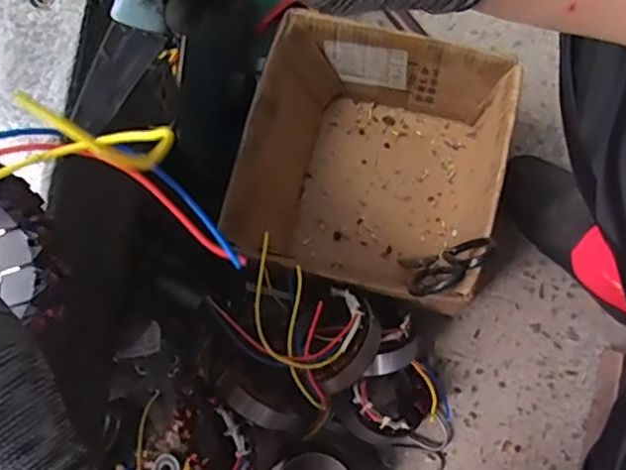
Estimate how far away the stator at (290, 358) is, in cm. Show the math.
Edge pixels: (264, 232), (328, 410)
True size ≈ 18.7 cm
Size in the image = √((328 - 264)² + (410 - 232)²) = 189 px
Focal length ≈ 620 px
Depth = focal length · true size / size in the image = 620 · 18.7 / 189 = 61.3 cm
